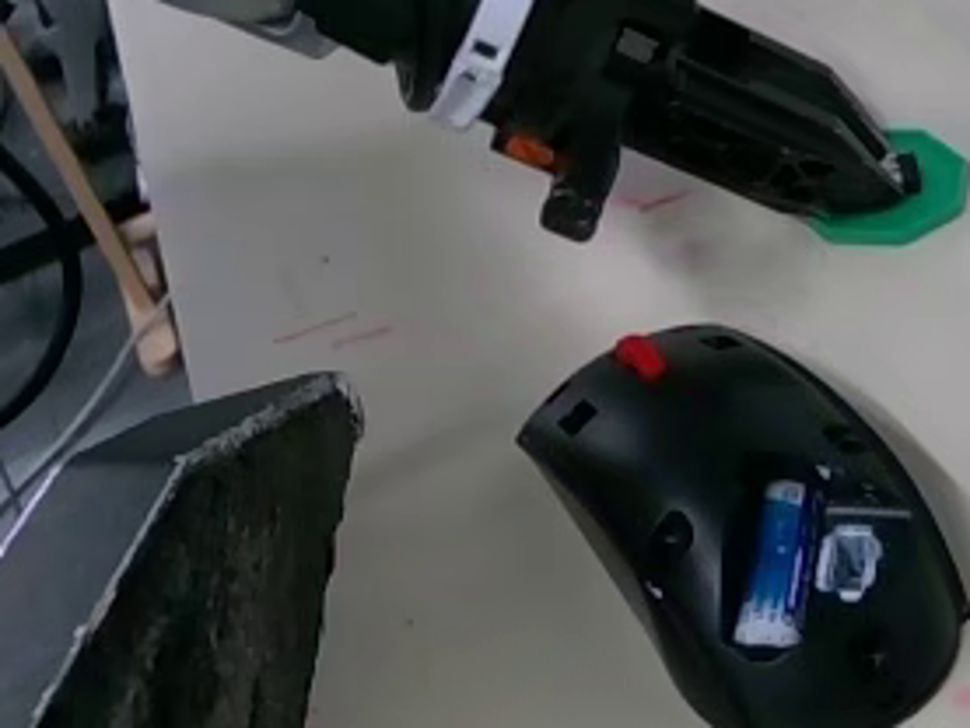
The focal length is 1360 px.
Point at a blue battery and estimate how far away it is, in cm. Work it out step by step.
Position in the image: (775, 561)
Edges: (763, 648), (800, 484)
Apparent span = √((800 - 763)² + (648 - 484)²) = 168 px
Actual span ≈ 3.3 cm
Depth = focal length × actual span / apparent span = 1360 × 3.3 / 168 = 26.7 cm
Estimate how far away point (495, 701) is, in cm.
27.0
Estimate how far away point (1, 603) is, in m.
0.064
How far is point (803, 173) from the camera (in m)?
0.344
